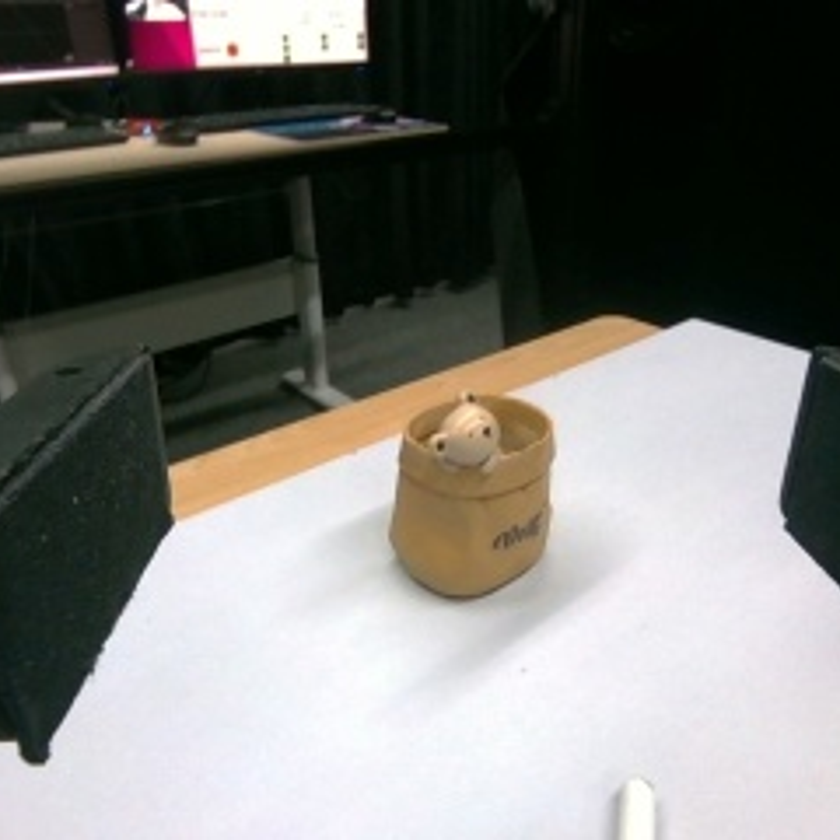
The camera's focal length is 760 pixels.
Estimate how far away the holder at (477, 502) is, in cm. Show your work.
Actual size ≈ 7.7 cm
Opposite edges: (395, 486), (548, 506)
Apparent size = √((548 − 395)² + (506 − 486)²) = 154 px
Depth = focal length × actual size / apparent size = 760 × 7.7 / 154 = 38.0 cm
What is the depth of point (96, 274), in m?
2.000
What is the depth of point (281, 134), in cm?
144.0
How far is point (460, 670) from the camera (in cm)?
34.3
